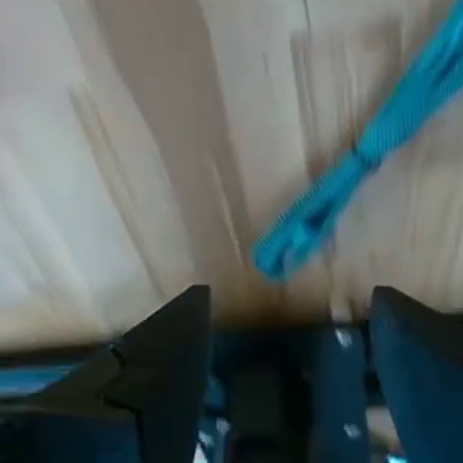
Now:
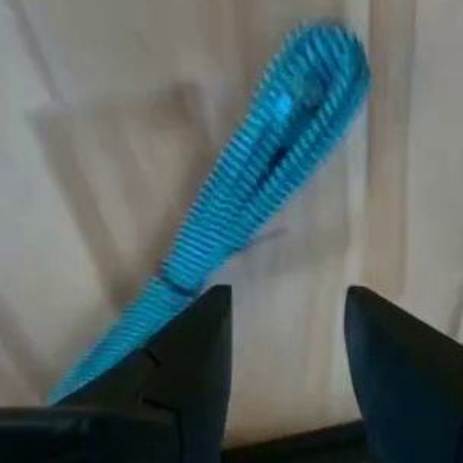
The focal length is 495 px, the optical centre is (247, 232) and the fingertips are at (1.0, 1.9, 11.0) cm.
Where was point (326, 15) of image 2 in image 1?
out of view
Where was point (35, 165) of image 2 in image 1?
[284, 69]
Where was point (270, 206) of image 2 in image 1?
[440, 102]
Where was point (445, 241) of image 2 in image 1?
out of view
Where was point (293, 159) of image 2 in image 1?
[460, 67]
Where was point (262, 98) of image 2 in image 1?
[445, 25]
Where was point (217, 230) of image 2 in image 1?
[398, 120]
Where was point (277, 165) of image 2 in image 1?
[449, 71]
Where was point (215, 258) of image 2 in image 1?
[393, 142]
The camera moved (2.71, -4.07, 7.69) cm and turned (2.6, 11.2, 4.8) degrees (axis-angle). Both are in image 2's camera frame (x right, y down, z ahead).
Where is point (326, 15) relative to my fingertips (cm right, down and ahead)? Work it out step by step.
Match in image 1: out of view, so can't triangulate
Depth ≈ 12.4 cm
Right of the camera = (x − centre x) × depth / focal length = (326 − 247) × 12.4 / 495 = 2.0 cm
Down from the camera = (y − centre y) × depth / focal length = (15 − 232) × 12.4 / 495 = -5.4 cm
From the fingertips = (right, down, depth) − fingertips = (2.0, -5.4, 12.4) − (1.0, 1.9, 11.0) = (1.0, -7.3, 1.4) cm
Is that point where the fingertips would close? no
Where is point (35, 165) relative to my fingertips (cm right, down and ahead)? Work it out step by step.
Match in image 1: (284, 69)
Lens distortion: small
With the camera's turn undone = (284, 69) rotated by (-2.6, -11.2, -4.8) degrees = (174, 94)
Shift in x = 174 − 35 = 139 px
Pixels from centre = 174 − 247 = -73 px
Depth = (focal length × move right − pixels from centre × move ahead) / shift = (495 × 2.71 − (-73) × 7.69) / 139 = (1341.45 − (-561.37)) / 139 = 1902.82 / 139 = 13.7 cm
Right of the camera = (x − centre x) × depth / focal length = (35 − 247) × 13.7 / 495 = -5.9 cm
Down from the camera = (y − centre y) × depth / focal length = (165 − 232) × 13.7 / 495 = -1.9 cm
From the fingertips = (right, down, depth) − fingertips = (-5.9, -1.9, 13.7) − (1.0, 1.9, 11.0) = (-6.9, -3.8, 2.7) cm
Is that point where the fingertips would close? no
